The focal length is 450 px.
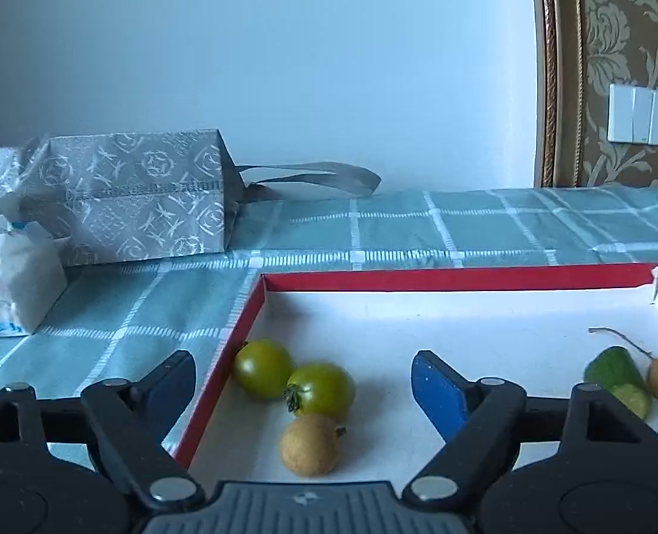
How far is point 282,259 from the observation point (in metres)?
0.40

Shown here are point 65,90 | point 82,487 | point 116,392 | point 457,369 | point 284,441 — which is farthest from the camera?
point 65,90

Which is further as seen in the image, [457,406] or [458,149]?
[458,149]

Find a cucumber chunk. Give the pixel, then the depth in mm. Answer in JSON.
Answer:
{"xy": [617, 379], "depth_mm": 193}

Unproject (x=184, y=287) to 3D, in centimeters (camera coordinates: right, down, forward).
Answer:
(-12.2, 1.8, 36.2)

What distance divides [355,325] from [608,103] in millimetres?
553

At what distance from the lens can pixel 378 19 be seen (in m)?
0.57

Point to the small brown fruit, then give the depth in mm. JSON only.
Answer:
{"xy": [311, 445], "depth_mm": 188}

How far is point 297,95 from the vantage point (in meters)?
0.63

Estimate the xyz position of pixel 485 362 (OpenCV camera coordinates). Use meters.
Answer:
(0.096, 0.059, 0.257)

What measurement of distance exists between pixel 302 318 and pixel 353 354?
0.173 ft

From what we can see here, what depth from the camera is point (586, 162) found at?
0.59m

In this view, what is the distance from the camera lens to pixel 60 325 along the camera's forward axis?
1.046 feet

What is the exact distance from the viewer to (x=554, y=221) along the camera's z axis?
0.45 meters

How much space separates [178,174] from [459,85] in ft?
1.47

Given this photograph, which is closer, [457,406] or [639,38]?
[457,406]

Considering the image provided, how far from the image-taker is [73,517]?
0.156ft

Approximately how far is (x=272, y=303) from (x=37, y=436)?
0.815 ft

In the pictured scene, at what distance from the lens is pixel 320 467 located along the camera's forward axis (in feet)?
0.61
